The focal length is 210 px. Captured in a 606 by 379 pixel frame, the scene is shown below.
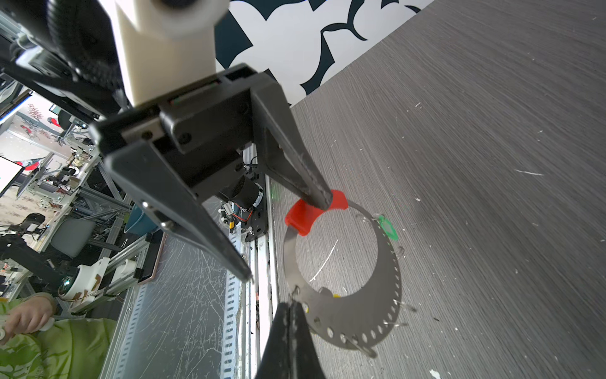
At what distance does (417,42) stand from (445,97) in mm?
179

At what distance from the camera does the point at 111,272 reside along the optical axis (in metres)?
0.80

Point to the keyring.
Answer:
(360, 315)

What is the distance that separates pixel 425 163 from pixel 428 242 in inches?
4.57

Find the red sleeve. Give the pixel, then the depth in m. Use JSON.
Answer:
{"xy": [305, 213], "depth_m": 0.140}

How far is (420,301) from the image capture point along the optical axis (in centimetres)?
25.4

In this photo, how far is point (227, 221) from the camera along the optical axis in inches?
20.86

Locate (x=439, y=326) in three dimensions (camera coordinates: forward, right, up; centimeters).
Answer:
(23.5, 16.8, -14.0)

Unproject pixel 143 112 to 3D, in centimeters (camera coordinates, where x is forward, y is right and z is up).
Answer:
(12.1, -8.3, 4.2)

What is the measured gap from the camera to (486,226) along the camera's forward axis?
25.1 centimetres

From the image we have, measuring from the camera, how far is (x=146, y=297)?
23.14 inches

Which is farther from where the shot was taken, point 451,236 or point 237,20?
point 237,20

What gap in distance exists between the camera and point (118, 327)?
602 mm

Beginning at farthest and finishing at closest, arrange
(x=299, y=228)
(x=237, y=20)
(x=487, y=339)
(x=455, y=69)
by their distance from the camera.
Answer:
(x=237, y=20), (x=455, y=69), (x=487, y=339), (x=299, y=228)

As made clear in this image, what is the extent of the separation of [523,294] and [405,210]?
0.452 feet

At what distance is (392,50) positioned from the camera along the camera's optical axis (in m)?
0.48

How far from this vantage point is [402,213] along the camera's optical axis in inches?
12.27

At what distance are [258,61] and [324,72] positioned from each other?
0.647ft

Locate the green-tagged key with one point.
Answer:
(388,228)

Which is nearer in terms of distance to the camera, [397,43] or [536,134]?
[536,134]
